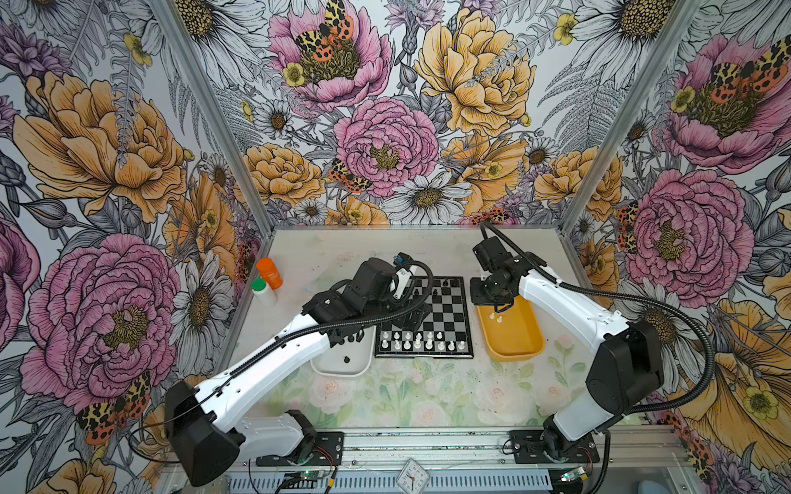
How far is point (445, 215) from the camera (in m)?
1.26
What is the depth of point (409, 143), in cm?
101.7
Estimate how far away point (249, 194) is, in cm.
112.5
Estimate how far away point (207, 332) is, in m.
0.90
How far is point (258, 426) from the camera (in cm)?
53.7
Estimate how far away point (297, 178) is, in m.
1.12
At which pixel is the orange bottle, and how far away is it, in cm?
(269, 271), 100.3 cm
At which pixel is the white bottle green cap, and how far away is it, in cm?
(266, 297), 97.1 cm
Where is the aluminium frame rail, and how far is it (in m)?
(364, 449), 0.765 m
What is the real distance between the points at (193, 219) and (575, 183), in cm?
124.3
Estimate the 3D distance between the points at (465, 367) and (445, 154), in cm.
67.8
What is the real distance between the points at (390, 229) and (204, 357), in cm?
76.1
